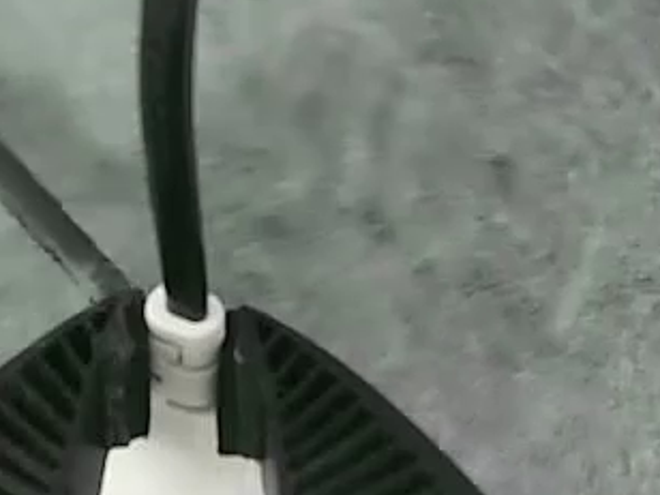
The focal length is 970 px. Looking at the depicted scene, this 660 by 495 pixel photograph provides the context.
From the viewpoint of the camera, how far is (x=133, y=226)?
146 millimetres

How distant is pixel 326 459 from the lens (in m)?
0.10

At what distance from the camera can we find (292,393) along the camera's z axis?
0.375 feet

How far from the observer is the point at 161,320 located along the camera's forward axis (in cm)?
12.5

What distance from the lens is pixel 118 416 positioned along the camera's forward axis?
116 millimetres

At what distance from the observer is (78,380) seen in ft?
0.38
